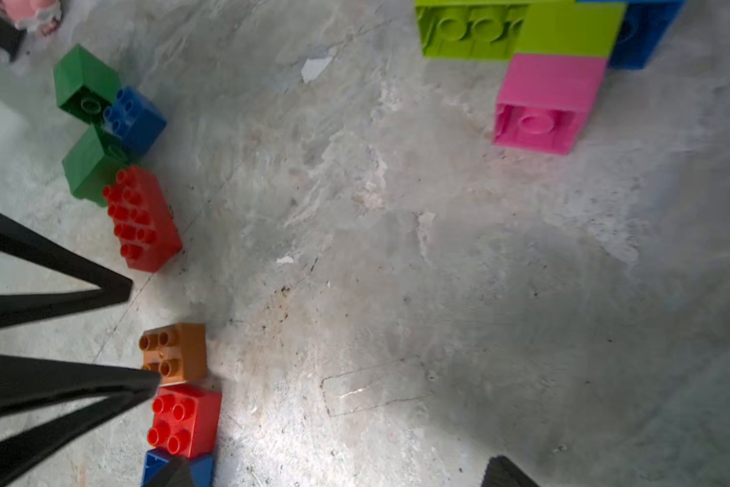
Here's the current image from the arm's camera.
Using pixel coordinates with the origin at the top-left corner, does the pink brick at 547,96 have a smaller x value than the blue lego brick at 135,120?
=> no
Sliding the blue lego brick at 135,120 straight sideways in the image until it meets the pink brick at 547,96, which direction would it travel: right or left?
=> right
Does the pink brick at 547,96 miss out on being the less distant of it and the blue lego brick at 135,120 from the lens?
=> no
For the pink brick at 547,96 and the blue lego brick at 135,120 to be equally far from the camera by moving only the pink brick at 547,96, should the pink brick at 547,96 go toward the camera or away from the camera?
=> away from the camera
